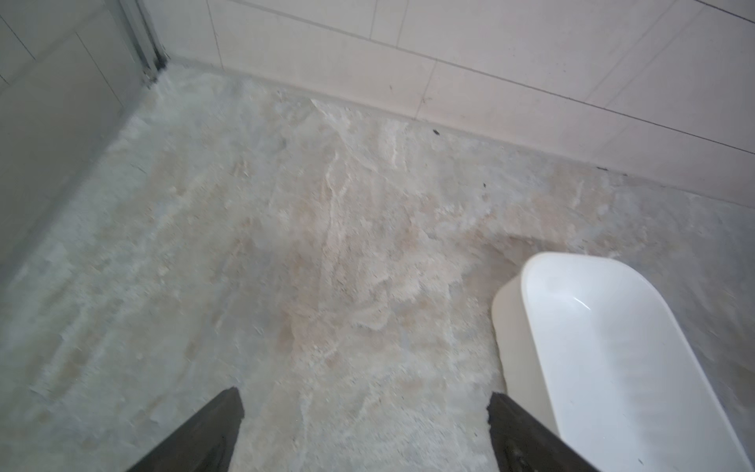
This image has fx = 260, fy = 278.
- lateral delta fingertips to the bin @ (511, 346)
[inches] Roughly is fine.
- 5 inches right
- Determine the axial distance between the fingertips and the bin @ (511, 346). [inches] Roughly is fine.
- About 5 inches
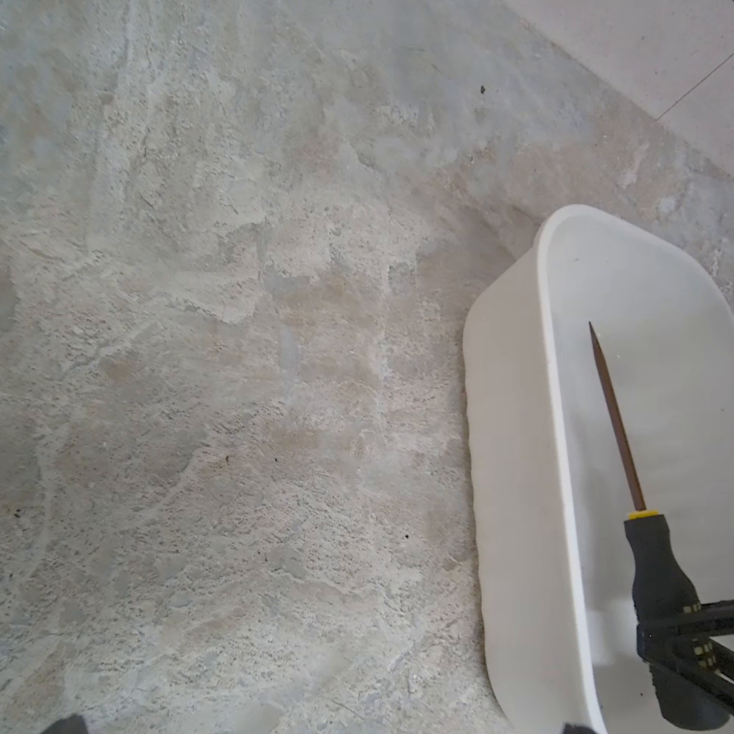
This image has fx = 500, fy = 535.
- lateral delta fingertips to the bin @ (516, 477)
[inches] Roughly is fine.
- 3 inches right
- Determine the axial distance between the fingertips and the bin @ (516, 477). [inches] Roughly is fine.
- About 5 inches
